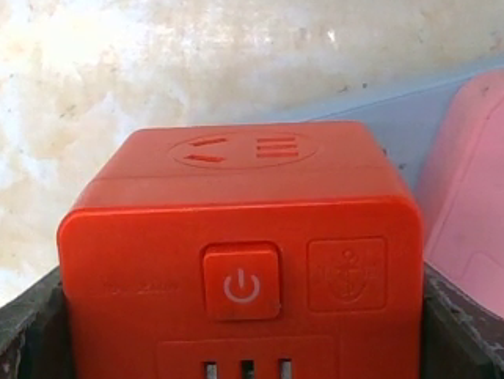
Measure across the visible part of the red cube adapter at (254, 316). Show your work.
Actual size ≈ 5.7 cm
Opposite edges: (71, 323), (419, 310)
Size in the image = √((419 − 71)² + (323 − 310)²) = 348 px
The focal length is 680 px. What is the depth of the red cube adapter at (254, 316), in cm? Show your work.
Depth = focal length × actual size / size in the image = 680 × 5.7 / 348 = 11.1 cm
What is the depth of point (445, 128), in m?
0.17
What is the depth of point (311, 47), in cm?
21.4
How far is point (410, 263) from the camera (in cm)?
10.9
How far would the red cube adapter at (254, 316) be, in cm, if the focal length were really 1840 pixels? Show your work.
Depth = focal length × actual size / size in the image = 1840 × 5.7 / 348 = 30.1 cm
